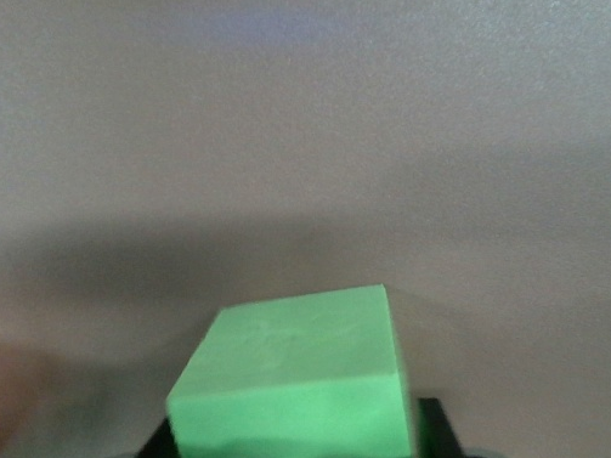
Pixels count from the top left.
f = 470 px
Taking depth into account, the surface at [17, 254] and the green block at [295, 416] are 12.7 centimetres apart.
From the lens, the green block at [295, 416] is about 11.1 centimetres away.
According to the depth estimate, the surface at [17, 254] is 17.8 centimetres from the camera.
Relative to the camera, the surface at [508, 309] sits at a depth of 15.9 centimetres.
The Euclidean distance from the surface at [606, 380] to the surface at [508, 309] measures 4.7 centimetres.
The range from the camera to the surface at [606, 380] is 16.0 centimetres.
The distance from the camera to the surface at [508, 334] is 16.1 centimetres.
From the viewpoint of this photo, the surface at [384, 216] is 15.7 centimetres away.
